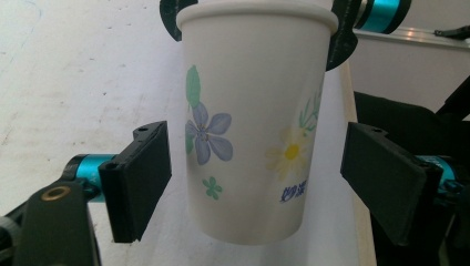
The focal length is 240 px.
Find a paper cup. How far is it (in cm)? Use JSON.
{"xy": [255, 41], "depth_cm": 6.2}
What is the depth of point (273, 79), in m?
0.065
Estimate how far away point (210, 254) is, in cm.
14.7
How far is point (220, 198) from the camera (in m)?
0.078
